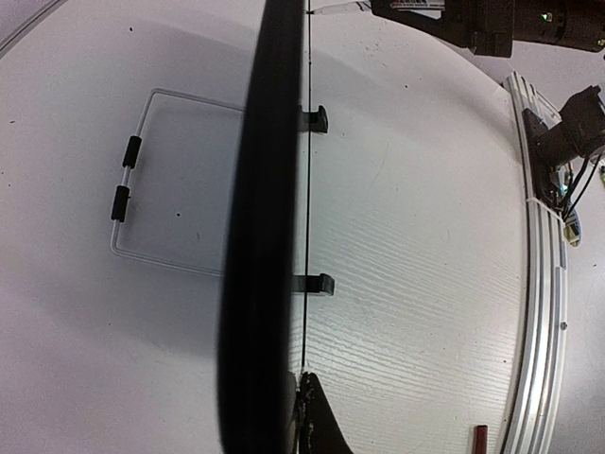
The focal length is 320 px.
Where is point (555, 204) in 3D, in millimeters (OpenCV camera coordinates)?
(406, -25, 387)

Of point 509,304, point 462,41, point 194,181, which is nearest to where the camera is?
point 462,41

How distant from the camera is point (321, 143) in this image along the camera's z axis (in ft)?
1.006

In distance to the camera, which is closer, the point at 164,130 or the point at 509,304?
the point at 164,130

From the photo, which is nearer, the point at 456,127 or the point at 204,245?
the point at 204,245

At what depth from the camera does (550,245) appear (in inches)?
14.06

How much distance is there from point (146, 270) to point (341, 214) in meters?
0.171

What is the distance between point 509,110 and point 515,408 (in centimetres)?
47.6

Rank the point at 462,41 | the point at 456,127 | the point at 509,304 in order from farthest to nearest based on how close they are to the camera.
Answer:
the point at 456,127 → the point at 509,304 → the point at 462,41

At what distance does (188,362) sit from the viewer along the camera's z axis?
20.8 cm

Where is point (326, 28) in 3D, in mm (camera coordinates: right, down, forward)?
(44, -260, 382)

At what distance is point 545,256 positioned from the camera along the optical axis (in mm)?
345

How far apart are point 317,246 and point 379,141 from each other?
144 mm

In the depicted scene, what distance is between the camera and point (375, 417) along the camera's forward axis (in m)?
0.228

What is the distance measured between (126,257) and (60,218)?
69 mm

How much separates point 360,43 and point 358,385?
409 millimetres

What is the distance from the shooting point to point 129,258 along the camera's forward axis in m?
0.221

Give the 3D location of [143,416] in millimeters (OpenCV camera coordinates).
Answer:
(-108, 140, 184)

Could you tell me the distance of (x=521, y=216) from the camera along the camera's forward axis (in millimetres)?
369

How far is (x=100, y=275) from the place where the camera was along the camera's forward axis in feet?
0.689

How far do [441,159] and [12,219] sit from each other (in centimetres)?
44.6

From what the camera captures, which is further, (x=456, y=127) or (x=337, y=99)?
(x=456, y=127)

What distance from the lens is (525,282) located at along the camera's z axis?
32.9 centimetres
